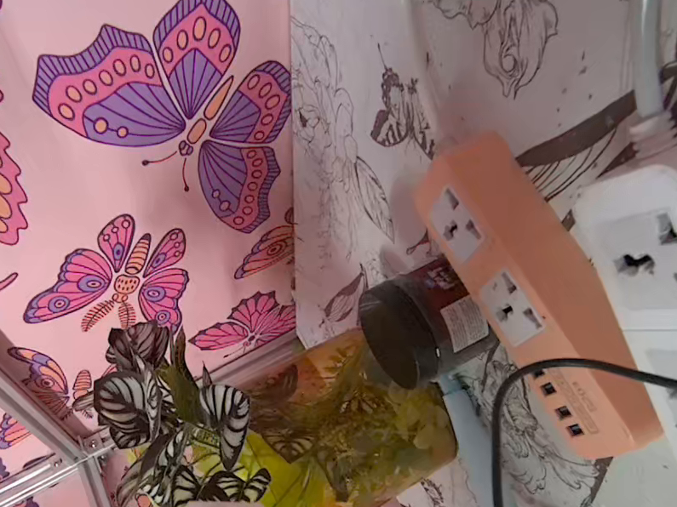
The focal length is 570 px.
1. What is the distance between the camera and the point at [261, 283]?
Roughly 0.815 m.
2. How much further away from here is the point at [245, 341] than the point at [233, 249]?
Roughly 0.185 m.
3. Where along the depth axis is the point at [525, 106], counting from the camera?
Roughly 0.309 m.
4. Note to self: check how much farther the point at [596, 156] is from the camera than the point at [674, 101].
Roughly 0.038 m.
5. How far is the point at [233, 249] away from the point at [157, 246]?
Roughly 0.112 m.
